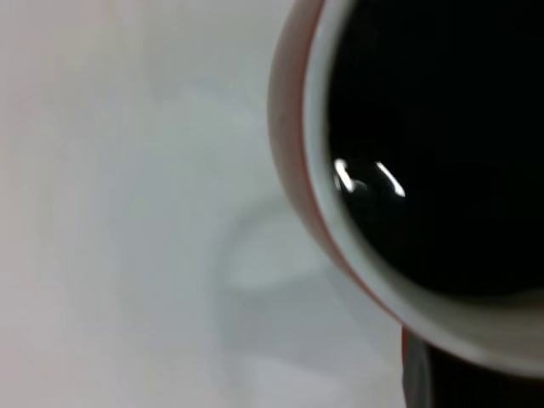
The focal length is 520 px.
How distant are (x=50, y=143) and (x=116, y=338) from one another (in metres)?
0.076

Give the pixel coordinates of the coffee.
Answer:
[443,144]

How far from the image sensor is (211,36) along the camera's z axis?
0.176 m

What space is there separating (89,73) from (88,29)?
0.57 inches

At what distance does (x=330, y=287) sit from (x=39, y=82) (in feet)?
0.413

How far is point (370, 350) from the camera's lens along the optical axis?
0.641 feet

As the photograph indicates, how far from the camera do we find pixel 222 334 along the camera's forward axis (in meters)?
0.196

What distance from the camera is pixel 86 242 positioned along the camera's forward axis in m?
0.191

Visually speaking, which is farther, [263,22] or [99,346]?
[99,346]

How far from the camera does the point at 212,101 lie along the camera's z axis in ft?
0.590

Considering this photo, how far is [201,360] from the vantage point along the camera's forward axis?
7.78 inches

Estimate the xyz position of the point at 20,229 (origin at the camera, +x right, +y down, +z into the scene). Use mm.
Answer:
(-90, 8, 190)

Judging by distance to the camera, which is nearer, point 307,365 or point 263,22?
point 263,22

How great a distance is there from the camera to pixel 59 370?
20.0 centimetres

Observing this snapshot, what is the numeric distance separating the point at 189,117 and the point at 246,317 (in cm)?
7.6

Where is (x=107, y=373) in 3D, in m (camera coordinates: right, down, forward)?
(-0.061, 0.063, 0.200)

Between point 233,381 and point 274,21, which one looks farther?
point 233,381

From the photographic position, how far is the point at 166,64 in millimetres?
178
